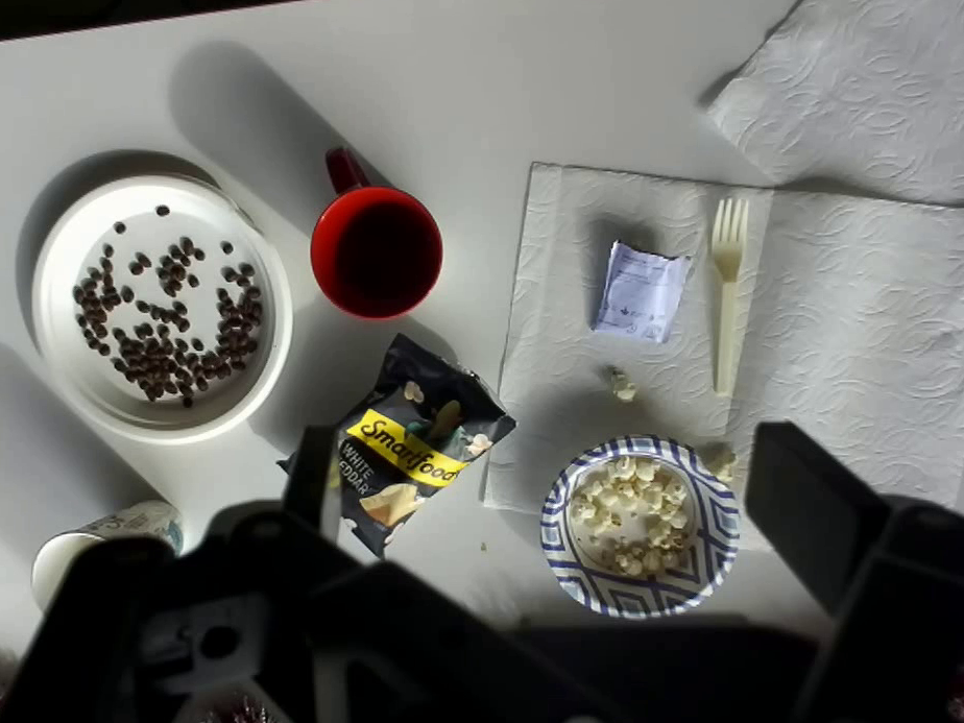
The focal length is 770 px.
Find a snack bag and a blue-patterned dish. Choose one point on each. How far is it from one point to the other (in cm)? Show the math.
Snack bag: pixel (413, 453), depth ~ 58.0 cm
Blue-patterned dish: pixel (714, 526), depth ~ 58.7 cm
Difference in the image plane ~ 23.7 cm
Depth difference = 58.7 - 58.0 = 0.7 cm
Total distance = sqrt(difference in the image plane**2 + depth difference**2) = sqrt(23.7**2 + 0.7**2) = 23.7 cm
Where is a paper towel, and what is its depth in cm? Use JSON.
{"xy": [867, 327], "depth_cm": 57.4}
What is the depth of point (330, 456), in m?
0.139
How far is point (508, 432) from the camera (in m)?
0.580
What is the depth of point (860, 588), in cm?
9.5
